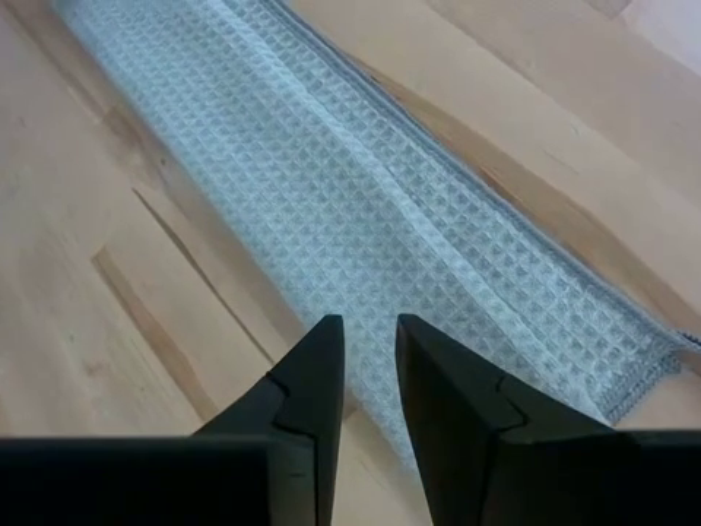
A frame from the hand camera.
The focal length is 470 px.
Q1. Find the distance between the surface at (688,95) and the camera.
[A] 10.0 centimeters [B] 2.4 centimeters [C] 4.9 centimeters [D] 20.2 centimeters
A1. D

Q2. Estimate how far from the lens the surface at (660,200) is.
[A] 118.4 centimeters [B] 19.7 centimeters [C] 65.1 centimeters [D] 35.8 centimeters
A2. B

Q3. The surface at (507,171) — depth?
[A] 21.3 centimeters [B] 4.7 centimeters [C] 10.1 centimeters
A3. A

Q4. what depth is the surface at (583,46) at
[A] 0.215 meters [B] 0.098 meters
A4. A

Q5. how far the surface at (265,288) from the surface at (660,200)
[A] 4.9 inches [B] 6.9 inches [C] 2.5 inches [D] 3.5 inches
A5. B

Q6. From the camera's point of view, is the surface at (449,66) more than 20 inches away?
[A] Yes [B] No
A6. B

